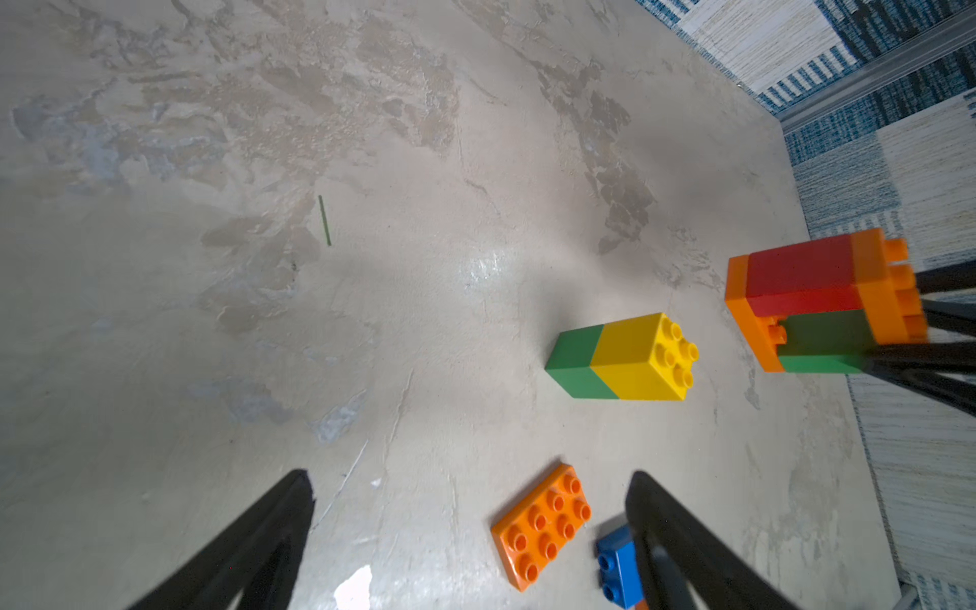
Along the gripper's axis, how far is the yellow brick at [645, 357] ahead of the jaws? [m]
That'd be 0.079 meters.

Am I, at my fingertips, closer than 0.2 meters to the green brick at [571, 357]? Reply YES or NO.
YES

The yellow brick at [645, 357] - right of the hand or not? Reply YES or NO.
YES

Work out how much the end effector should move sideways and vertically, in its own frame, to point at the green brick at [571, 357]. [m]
Shift 0.063 meters to the right and 0.042 meters down.

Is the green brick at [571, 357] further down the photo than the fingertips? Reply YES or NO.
NO.

